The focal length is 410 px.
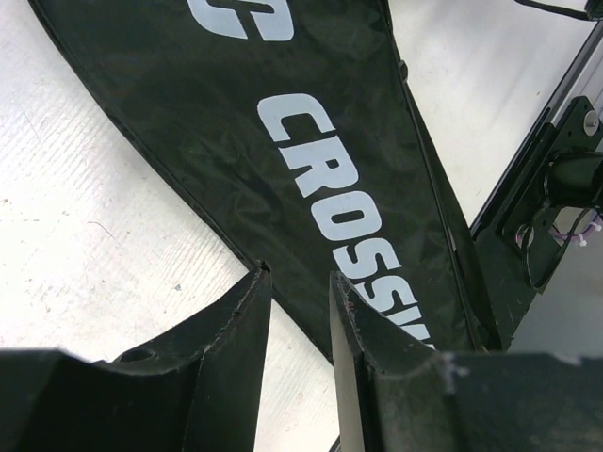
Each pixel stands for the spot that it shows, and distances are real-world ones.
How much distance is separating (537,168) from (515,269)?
0.12m

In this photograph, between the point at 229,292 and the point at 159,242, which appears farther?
the point at 159,242

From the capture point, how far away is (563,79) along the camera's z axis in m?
0.46

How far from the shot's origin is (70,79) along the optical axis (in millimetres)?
265

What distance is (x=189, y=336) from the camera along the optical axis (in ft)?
0.28

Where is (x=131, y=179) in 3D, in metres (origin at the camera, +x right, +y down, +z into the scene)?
(-0.120, -0.033, 0.290)

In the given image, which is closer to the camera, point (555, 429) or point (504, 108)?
point (555, 429)

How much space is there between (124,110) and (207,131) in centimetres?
5.7

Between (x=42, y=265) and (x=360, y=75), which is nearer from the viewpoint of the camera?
(x=42, y=265)

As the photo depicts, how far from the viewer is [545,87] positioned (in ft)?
1.48

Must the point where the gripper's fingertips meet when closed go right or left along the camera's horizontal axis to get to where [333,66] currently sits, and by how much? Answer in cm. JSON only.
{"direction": "right", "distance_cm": 2.8}

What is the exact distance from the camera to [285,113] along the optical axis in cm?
32.8

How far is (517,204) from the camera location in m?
0.45

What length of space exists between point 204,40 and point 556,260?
0.47 metres

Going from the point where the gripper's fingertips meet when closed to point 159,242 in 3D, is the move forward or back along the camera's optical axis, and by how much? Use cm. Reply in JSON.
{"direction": "forward", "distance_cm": 15.5}

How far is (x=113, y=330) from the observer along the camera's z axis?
300 mm

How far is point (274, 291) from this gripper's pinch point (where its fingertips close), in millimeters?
205

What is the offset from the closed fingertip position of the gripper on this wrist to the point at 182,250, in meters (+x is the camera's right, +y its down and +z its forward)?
(-0.089, 0.000, 0.162)

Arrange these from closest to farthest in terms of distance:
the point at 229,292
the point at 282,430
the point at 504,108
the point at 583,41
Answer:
the point at 229,292 < the point at 282,430 < the point at 504,108 < the point at 583,41

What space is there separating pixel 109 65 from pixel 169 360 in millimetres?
260

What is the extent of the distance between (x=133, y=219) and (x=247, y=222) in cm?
8.4

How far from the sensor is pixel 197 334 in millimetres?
87

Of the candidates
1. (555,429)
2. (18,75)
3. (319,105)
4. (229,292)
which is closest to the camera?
(555,429)

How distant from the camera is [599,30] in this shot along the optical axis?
1.555 ft

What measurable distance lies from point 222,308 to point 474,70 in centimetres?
39.7

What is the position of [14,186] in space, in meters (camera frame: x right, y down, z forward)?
(-0.183, -0.025, 0.262)

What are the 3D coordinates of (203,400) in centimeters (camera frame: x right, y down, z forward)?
(-1.6, 2.9, 6.8)
